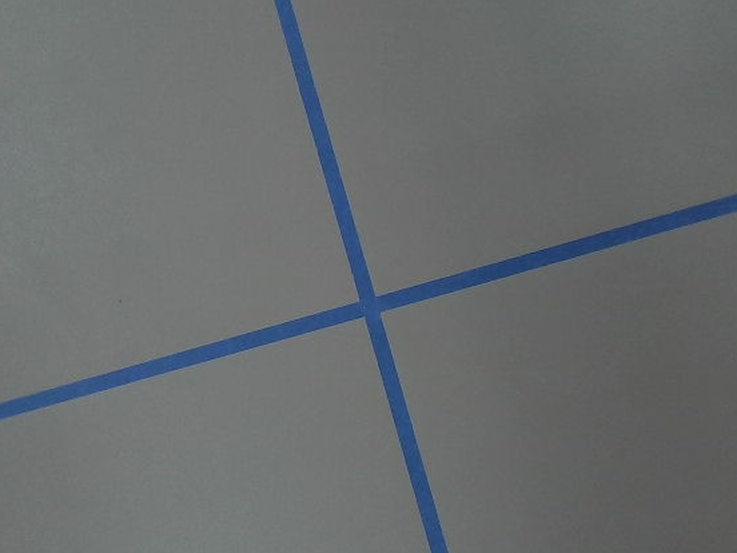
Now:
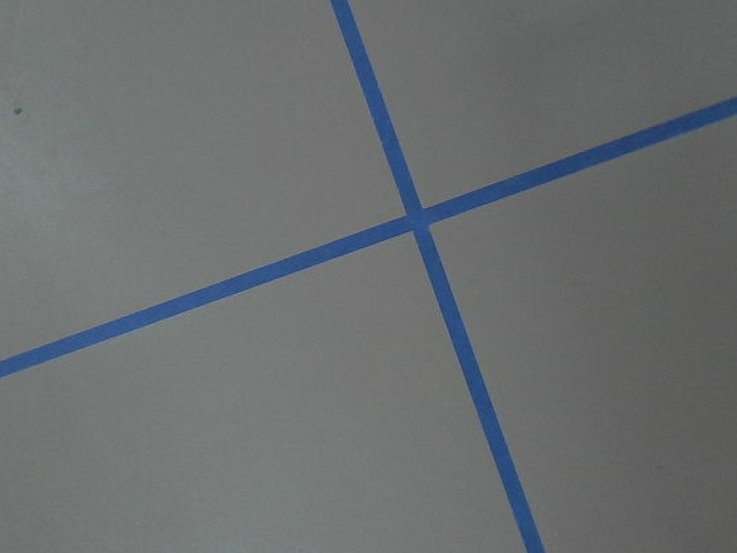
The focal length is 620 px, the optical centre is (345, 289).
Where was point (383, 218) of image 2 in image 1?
[337, 302]
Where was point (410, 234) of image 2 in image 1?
[362, 319]
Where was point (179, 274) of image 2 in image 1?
[134, 343]
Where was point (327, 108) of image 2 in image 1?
[290, 193]
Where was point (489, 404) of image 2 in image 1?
[429, 490]
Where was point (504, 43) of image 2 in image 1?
[462, 143]
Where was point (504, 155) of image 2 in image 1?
[456, 250]
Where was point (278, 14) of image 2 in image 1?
[248, 98]
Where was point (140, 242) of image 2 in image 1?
[98, 309]
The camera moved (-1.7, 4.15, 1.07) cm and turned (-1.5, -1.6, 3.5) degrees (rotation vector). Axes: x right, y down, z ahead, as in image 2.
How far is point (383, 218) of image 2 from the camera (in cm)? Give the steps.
Match in image 1: (337, 302)
Lens distortion: small
With the camera's turn undone = (337, 302) rotated by (1.5, 1.6, -3.5) degrees = (355, 286)
Shift in y = 286 − 218 = 68 px
Pixels from centre = 286 − 289 = -3 px
Depth = (focal length × move down − pixels from centre × move ahead) / shift = (620 × 4.15 − (-3) × 1.07) / 68 = (2573 − (-3.21)) / 68 = 2576.21 / 68 = 37.9 cm
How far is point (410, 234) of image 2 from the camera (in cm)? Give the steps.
Match in image 1: (362, 319)
Lens distortion: small
With the camera's turn undone = (362, 319) rotated by (1.5, 1.6, -3.5) degrees = (381, 301)
Shift in y = 301 − 234 = 67 px
Pixels from centre = 301 − 289 = 12 px
Depth = (focal length × move down − pixels from centre × move ahead) / shift = (620 × 4.15 − 12 × 1.07) / 67 = (2573 − 12.84) / 67 = 2560.16 / 67 = 38.2 cm
